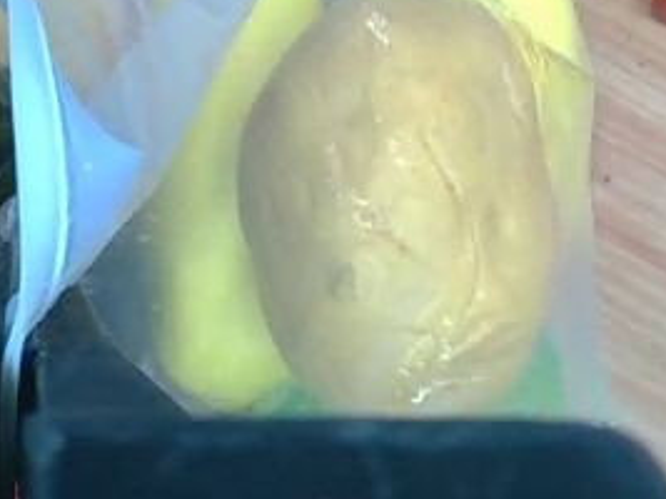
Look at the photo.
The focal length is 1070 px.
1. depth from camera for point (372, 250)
7.9 in.
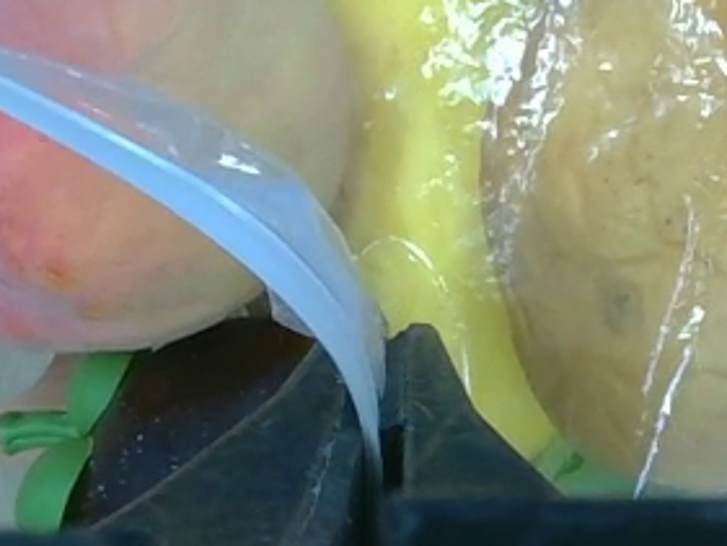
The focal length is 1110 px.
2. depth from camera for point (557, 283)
6.7 in.
